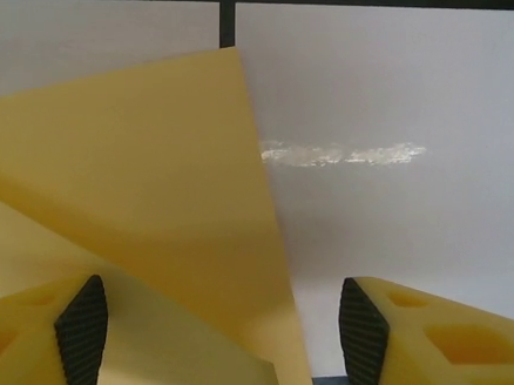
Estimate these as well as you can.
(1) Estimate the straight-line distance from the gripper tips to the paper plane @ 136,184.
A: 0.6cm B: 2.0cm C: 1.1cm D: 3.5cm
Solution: D
